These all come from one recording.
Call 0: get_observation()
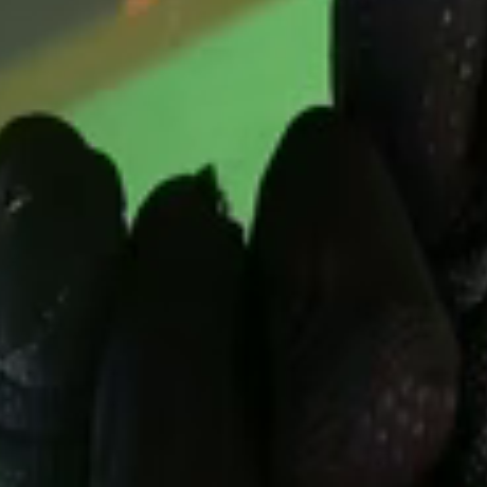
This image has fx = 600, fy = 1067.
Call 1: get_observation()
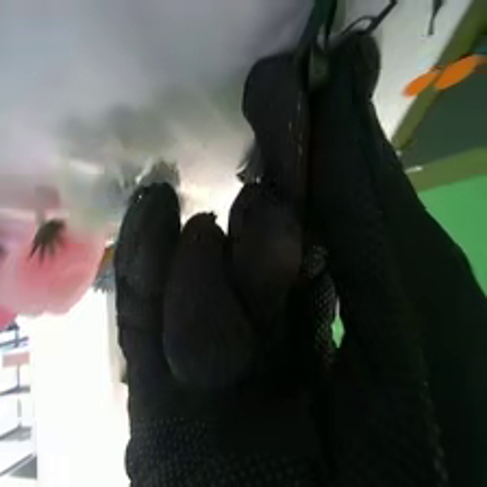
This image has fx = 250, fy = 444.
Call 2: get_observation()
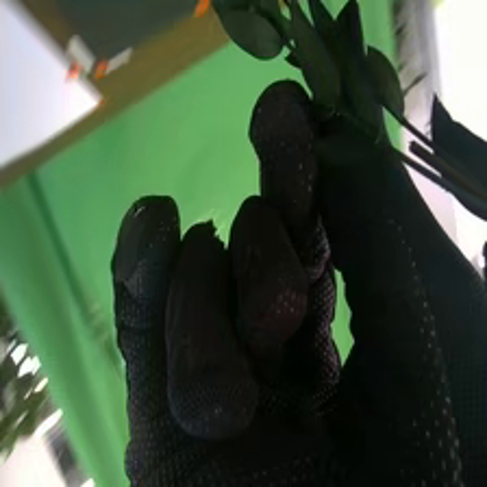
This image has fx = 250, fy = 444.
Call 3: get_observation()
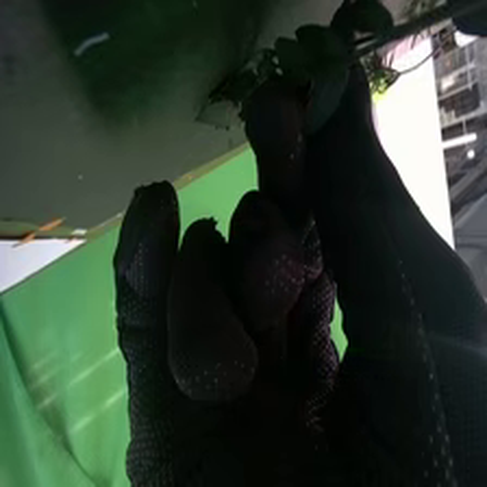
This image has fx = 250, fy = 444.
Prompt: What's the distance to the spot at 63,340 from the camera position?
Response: About 42.2 inches

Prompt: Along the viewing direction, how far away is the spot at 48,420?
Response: About 41.6 inches

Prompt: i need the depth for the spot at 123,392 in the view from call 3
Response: About 47.0 inches

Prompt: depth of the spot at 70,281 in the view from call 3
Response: About 42.5 inches

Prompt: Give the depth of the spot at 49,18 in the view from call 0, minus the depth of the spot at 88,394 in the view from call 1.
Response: -93.2 inches

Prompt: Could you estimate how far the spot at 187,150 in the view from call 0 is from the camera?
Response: About 46.5 inches

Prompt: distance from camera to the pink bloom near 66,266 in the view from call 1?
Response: About 4.9 inches

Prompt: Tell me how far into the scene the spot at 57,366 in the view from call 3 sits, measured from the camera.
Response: About 41.9 inches

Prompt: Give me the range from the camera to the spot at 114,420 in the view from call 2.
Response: About 48.1 inches

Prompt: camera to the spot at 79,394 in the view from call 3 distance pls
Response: About 43.5 inches

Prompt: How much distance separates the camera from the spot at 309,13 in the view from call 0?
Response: About 46.9 inches

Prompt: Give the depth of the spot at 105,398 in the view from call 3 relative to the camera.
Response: About 45.6 inches

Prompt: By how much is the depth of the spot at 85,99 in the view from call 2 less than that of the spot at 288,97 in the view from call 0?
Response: 35.7 inches

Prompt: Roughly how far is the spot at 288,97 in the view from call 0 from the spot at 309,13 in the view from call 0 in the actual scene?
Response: About 4.2 inches

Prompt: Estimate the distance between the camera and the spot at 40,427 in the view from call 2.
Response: About 93.8 inches

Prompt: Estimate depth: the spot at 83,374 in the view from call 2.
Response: About 45.3 inches

